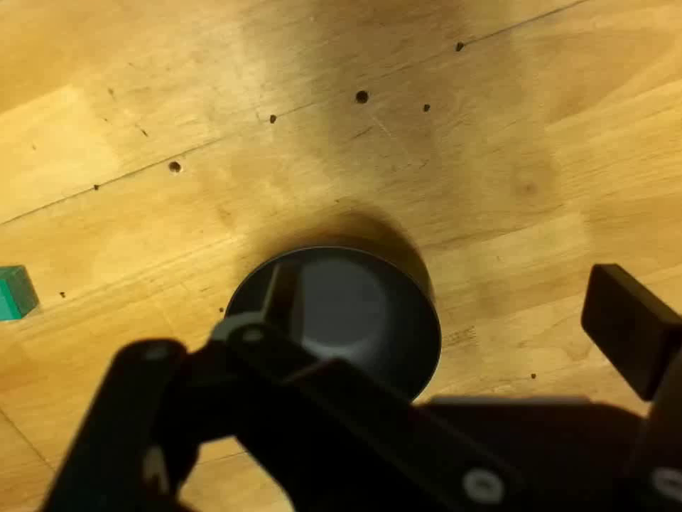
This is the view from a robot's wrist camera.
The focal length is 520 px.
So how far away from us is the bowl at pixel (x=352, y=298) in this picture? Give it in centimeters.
46 cm.

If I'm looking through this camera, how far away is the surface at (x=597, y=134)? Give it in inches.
15 in.

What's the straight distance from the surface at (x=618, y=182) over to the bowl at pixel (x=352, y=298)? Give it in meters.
0.23 m.

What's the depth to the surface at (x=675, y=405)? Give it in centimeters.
9 cm.

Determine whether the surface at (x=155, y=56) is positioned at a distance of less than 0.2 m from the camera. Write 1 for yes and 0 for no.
0

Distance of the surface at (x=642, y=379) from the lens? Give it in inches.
5 in.

